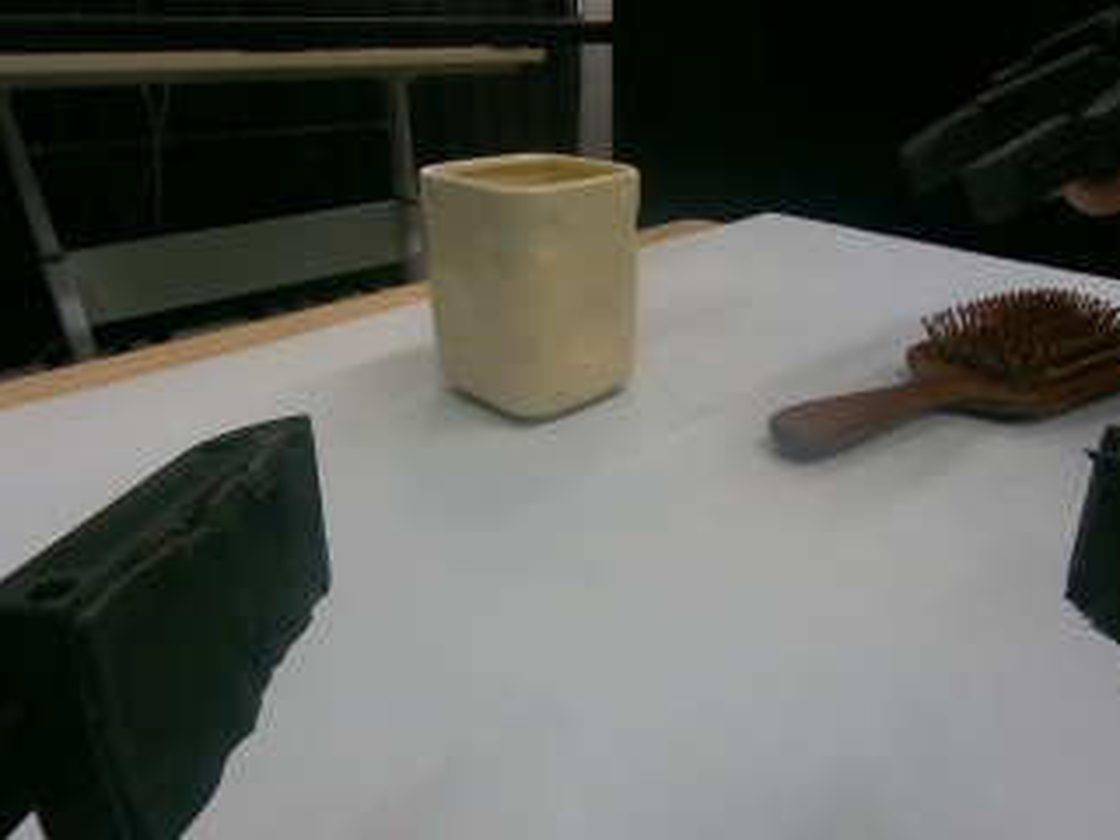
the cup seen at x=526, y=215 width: 9.6 cm
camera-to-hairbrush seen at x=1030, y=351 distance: 38.2 cm
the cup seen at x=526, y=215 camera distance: 31.2 cm
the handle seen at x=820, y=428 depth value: 33.2 cm
